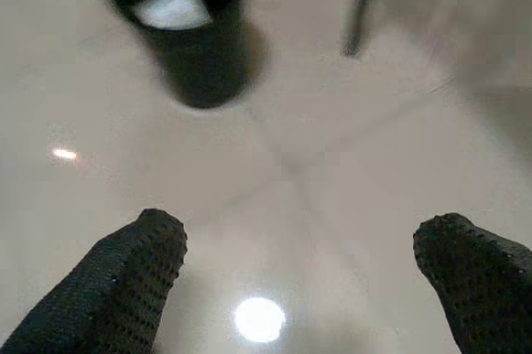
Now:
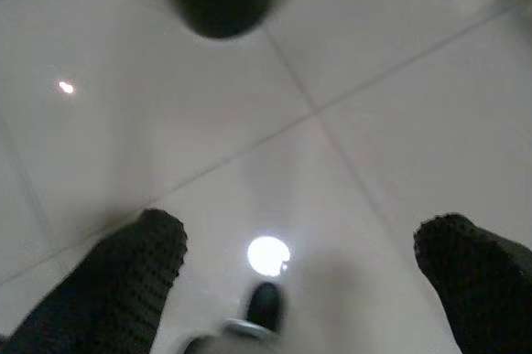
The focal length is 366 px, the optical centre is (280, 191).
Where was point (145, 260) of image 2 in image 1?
on the gripper
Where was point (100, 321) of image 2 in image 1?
on the gripper
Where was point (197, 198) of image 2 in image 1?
hidden
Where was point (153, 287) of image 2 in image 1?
on the gripper
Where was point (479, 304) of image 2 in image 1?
on the gripper
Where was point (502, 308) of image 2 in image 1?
on the gripper
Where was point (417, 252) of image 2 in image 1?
on the gripper
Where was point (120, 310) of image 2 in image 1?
on the gripper
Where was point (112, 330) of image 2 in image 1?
on the gripper
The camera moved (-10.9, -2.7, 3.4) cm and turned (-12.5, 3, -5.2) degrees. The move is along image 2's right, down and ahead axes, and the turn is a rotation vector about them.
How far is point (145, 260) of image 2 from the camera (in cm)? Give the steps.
In image 1: it moves with the camera, so can't triangulate
Depth ≈ 7.9 cm
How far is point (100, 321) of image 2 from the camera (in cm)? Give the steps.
In image 1: it moves with the camera, so can't triangulate
Depth ≈ 6.2 cm
